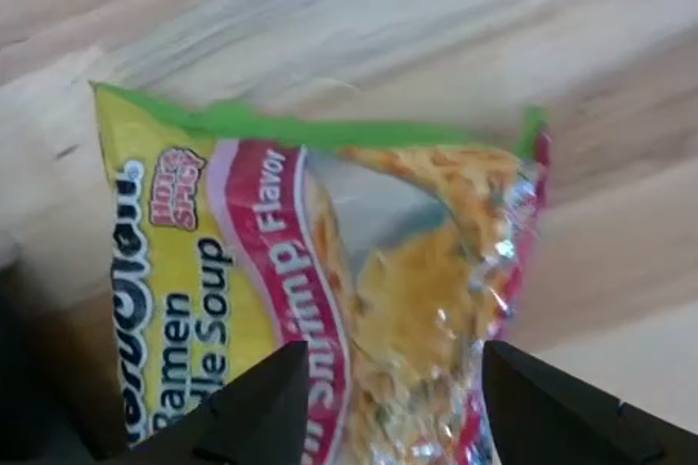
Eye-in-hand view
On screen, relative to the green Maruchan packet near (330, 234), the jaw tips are lower.
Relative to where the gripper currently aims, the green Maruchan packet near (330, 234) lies 0.6 inches left and 1.1 inches up.
